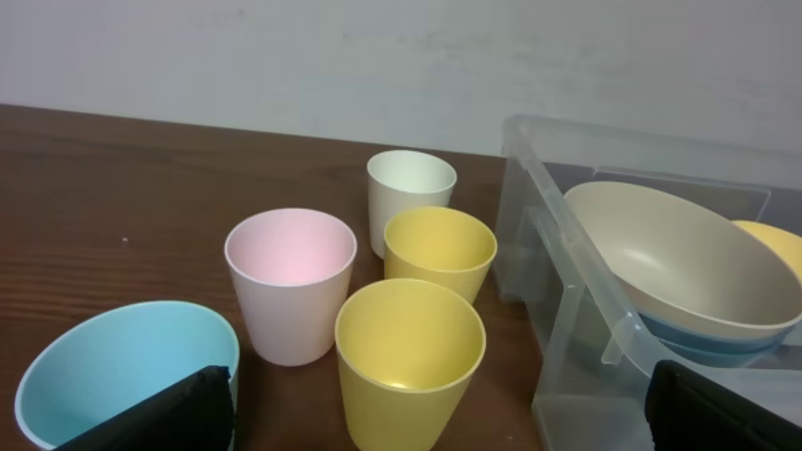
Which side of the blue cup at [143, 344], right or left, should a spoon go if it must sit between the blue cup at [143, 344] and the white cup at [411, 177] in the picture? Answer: right
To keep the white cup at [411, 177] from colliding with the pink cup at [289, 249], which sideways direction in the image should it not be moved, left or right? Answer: left
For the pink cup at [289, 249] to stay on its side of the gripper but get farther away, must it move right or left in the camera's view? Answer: left
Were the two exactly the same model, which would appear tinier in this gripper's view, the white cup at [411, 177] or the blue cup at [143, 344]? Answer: the white cup
